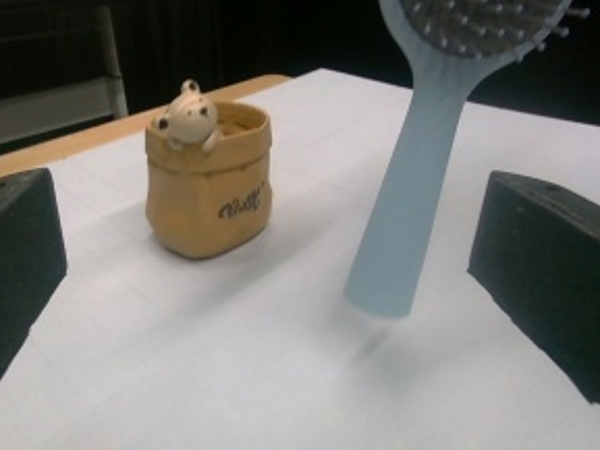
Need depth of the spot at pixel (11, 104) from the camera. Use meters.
About 1.488 meters.

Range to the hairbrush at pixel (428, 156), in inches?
I'd estimate 7.7 inches.

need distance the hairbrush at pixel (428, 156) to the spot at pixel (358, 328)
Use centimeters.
roughly 9.7 centimeters

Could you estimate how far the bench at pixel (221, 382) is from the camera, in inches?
The depth is 8.1 inches.

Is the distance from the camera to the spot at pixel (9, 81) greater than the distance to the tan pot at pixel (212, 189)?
yes

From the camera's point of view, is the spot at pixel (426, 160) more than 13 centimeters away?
yes

